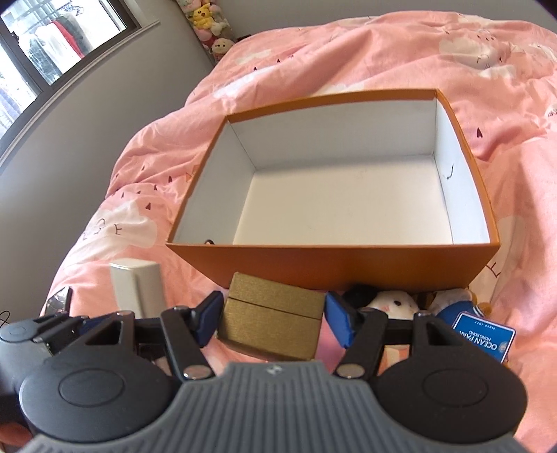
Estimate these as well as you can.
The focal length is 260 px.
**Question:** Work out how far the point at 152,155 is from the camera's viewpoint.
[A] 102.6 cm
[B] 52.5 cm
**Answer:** B

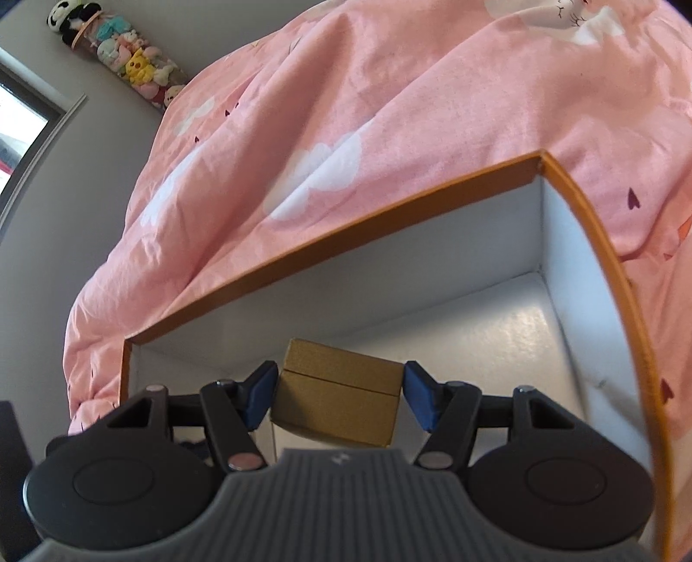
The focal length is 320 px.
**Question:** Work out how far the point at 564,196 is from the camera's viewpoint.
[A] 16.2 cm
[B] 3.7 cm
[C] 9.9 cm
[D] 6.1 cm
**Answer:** C

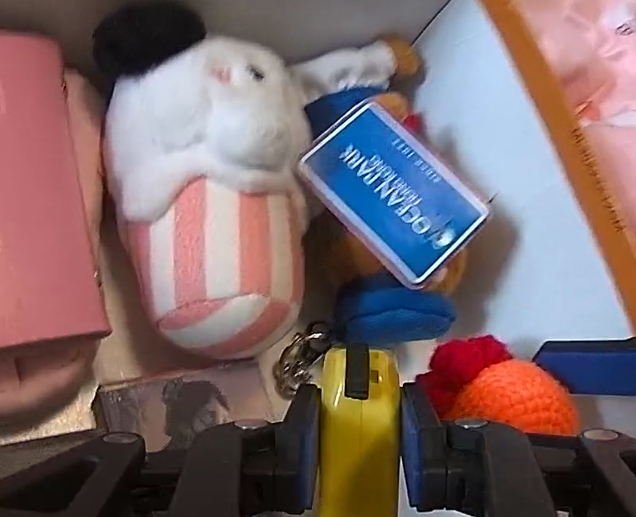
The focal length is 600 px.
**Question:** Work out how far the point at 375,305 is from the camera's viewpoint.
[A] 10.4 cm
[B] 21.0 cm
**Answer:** B

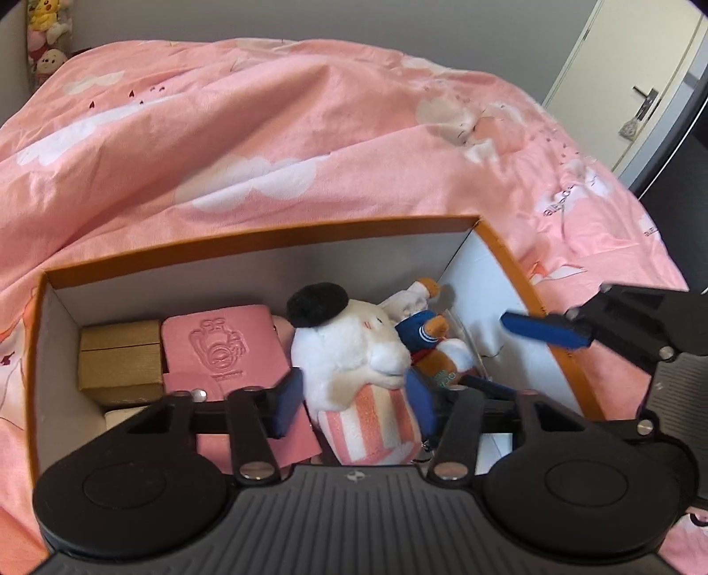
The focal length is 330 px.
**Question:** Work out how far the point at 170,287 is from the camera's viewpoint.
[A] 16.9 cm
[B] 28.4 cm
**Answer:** A

